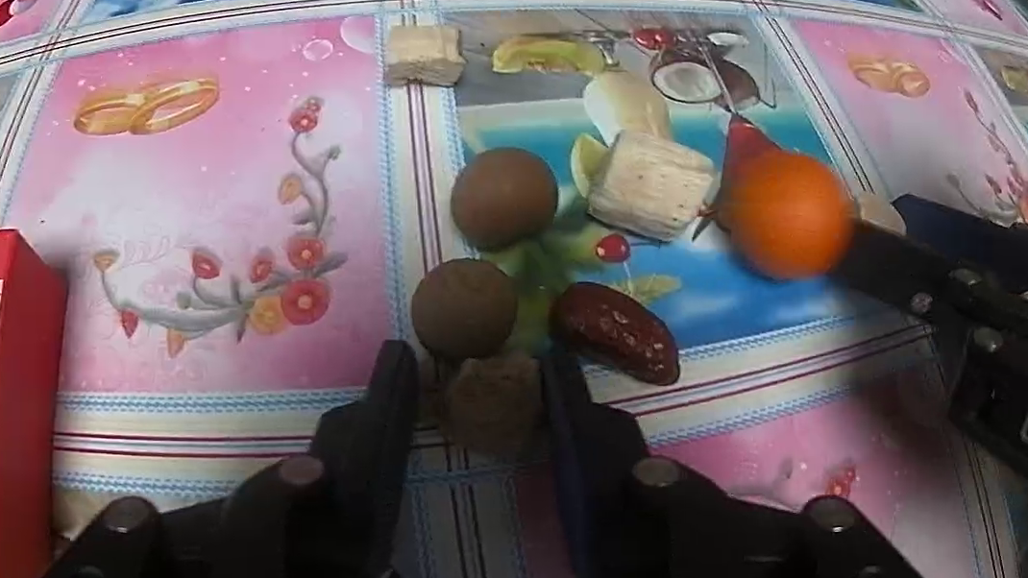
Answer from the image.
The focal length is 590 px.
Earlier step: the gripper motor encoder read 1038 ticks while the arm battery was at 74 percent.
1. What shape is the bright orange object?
round, like a ball
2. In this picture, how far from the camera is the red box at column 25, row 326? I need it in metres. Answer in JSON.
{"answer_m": 0.105}
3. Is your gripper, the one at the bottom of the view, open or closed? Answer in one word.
open
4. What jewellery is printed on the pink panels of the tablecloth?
gold rings
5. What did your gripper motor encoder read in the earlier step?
1038 ticks
